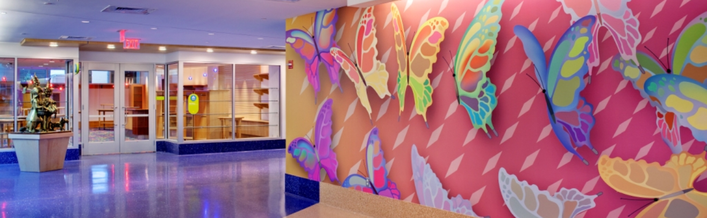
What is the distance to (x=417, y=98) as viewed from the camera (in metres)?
5.38

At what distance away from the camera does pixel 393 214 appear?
5727mm

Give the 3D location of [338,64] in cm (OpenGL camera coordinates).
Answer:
(-17, 52, -631)

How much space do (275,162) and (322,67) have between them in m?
4.78

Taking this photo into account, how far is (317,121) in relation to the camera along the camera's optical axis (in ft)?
22.0

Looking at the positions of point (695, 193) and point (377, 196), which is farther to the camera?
point (377, 196)

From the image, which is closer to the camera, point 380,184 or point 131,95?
point 380,184

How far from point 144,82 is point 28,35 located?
4.01m

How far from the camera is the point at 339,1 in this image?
230 inches

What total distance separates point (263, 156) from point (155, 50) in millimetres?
3430

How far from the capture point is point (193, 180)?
866 centimetres

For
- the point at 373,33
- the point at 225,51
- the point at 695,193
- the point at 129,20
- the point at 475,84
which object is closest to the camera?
the point at 695,193

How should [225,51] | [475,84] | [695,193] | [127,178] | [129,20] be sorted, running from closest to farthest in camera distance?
[695,193] → [475,84] → [129,20] → [127,178] → [225,51]

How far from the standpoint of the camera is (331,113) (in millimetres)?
6484

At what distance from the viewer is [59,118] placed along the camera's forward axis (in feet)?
38.2

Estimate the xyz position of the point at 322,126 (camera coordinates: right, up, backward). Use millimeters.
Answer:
(-380, -216, -6625)

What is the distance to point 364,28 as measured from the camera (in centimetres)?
594

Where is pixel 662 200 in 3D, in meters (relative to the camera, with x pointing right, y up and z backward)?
(2.08, -0.62, -3.67)

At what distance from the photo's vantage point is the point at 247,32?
28.1 feet

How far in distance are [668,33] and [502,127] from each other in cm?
148

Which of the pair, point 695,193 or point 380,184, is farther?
point 380,184

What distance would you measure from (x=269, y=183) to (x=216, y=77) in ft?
18.4

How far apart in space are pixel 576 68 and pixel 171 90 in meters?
10.7
